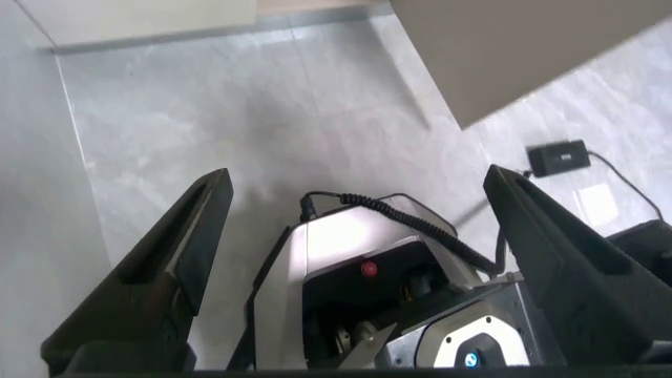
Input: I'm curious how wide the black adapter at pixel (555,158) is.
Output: ~10.2 cm.
